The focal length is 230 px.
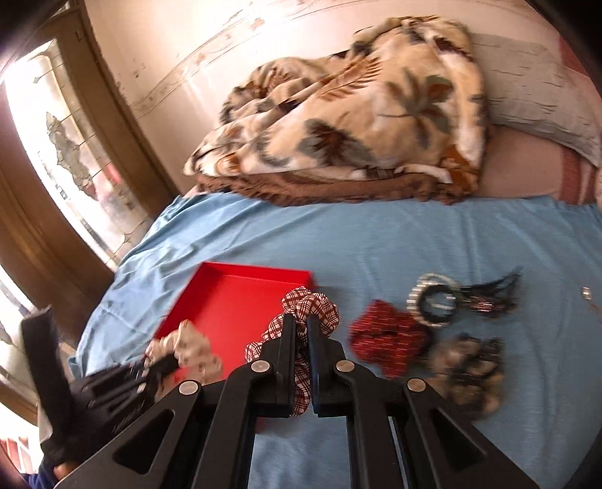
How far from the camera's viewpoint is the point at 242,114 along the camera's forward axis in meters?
0.630

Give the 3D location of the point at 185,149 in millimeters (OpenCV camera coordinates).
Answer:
(-585, -578, 1008)

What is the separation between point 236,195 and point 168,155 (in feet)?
2.738

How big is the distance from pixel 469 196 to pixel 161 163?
1.363 meters

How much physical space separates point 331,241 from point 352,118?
0.228 meters

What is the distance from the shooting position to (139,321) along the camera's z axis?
1.391 ft

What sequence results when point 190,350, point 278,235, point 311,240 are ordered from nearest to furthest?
point 190,350
point 311,240
point 278,235

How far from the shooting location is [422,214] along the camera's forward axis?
1.243 feet

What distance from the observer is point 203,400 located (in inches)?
2.43

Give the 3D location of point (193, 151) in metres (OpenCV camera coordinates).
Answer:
(-0.530, -0.551, 1.001)

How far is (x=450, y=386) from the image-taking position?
0.160 meters

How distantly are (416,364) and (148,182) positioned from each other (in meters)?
1.331

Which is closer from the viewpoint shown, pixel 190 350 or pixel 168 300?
pixel 190 350

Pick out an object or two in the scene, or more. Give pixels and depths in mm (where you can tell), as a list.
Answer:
- small ring (586, 292)
- red tray (233, 301): 381 mm
- blue sheet (376, 245): 366 mm
- folded leaf-print blanket (358, 113): 336 mm
- grey furry scrunchie (470, 365): 157 mm
- cherry scrunchie (192, 346): 191 mm

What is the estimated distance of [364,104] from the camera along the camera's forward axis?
0.323 metres

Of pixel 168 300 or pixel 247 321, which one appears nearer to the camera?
pixel 247 321

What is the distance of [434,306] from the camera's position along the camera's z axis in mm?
258

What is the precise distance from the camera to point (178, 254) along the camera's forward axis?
55.2 cm
